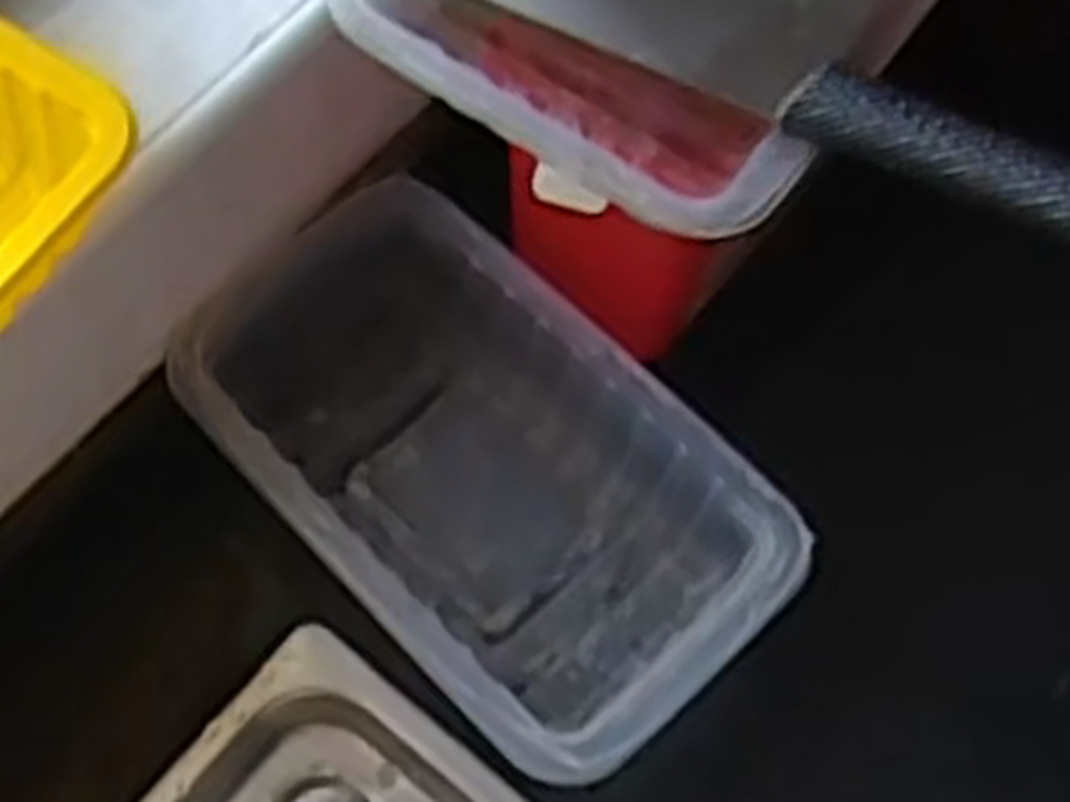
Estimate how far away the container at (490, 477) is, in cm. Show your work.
Edge pixels: (268, 251), (705, 688)
True size: about 22.9 cm
Size in the image = sqrt((705 - 268)^2 + (688 - 251)^2) = 618 px
Focal length: about 1600 px
Distance = focal length * true size / size in the image = 1600 * 22.9 / 618 = 59.3 cm
